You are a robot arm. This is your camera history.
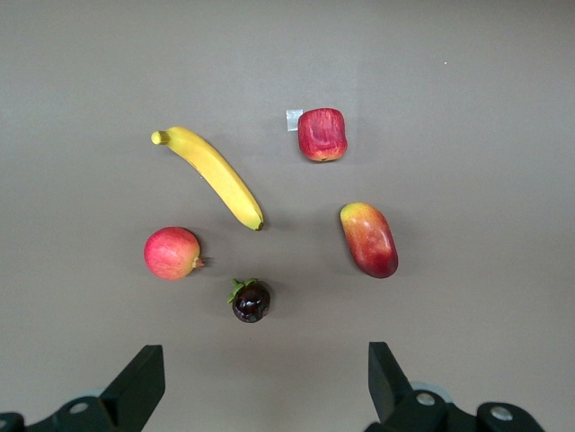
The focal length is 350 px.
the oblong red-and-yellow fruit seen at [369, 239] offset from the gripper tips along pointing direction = 32.5 centimeters
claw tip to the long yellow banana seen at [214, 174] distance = 37.1 centimeters
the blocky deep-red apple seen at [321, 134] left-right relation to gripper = right
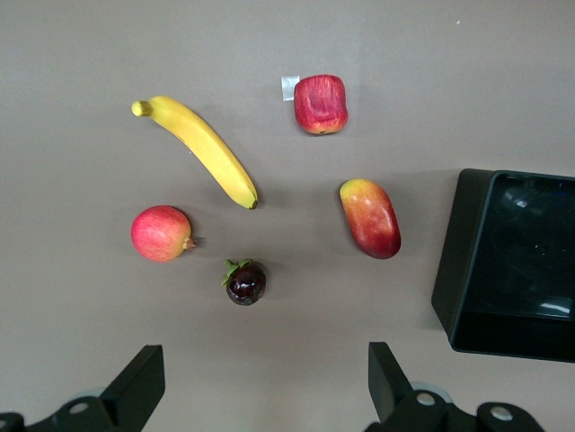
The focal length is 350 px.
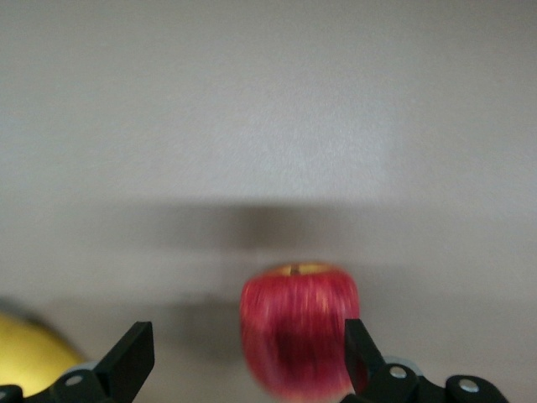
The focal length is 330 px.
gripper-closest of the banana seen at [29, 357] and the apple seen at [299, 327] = the apple
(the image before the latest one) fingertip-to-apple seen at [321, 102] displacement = right 4.7 centimeters / up 17.9 centimeters / forward 27.1 centimeters
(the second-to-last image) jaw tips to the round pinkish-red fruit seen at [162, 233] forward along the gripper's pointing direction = 29.8 centimeters
